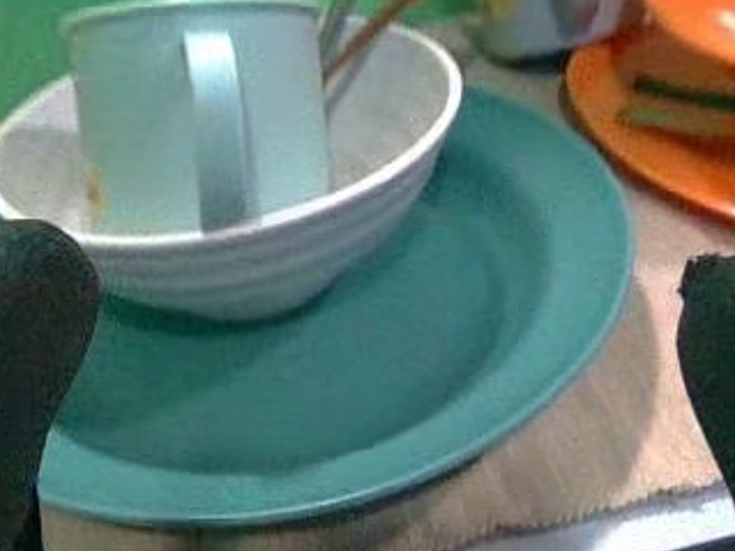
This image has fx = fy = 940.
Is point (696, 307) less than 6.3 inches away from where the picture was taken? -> yes
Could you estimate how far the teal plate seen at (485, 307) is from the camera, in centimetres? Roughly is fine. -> approx. 31 centimetres
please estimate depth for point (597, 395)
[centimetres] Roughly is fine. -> approx. 28 centimetres
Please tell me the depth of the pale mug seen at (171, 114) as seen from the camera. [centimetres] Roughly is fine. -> approx. 24 centimetres
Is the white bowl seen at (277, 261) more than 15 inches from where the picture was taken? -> no
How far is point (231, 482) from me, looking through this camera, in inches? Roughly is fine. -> approx. 9 inches
